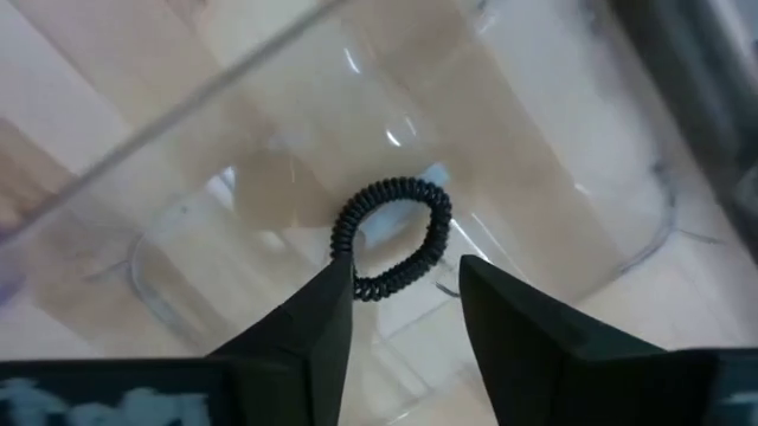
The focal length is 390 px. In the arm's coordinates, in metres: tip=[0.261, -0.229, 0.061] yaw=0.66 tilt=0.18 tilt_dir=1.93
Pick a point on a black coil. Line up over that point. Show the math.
Black coil: at (391, 237)
Going straight down, the gripper lands at: (392, 221)
Gap right in the image ≈ 0.000 m
Gap up in the image ≈ -0.008 m
Image right, in the arm's axes = (cos(yaw), sin(yaw)) = (cos(0.66), sin(0.66)) = (0.790, 0.613)
Image up, in the arm's axes = (-sin(yaw), cos(yaw)) = (-0.613, 0.790)
Move = gap right × image right + gap up × image up = 0.000 × (0.790, 0.613) + (-0.008) × (-0.613, 0.790) = (0.005, -0.006) m
Target = tip + move = (0.261, -0.229) + (0.005, -0.006) = (0.266, -0.235) m
Length of the move = √(0.005² + (-0.006)²) = 0.008 m
Already lined up (within 0.02 m)? 0.008 < 0.02, so yes
